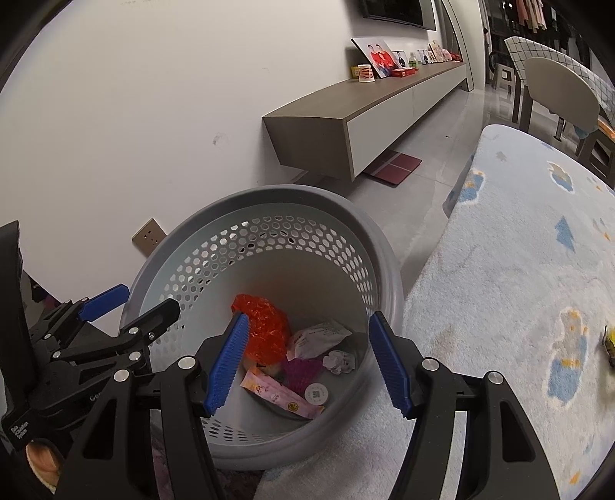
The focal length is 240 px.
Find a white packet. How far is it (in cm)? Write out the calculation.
Position in the image: (319, 338)
Edge pixels: (312, 325), (322, 354)
Apparent size = sqrt((322 - 312)**2 + (354 - 325)**2) = 31 px
True size ~ 4.9 cm
Distance from the camera = focal length * true size / apparent size = 240 * 4.9 / 31 = 37.9 cm
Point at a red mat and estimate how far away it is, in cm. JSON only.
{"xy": [396, 167], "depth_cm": 95.4}
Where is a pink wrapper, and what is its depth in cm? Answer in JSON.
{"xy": [280, 396], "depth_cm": 31.1}
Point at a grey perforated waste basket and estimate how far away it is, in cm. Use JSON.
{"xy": [292, 192], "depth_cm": 23.6}
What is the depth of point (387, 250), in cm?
16.0
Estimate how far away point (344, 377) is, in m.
0.341
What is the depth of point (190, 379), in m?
0.067
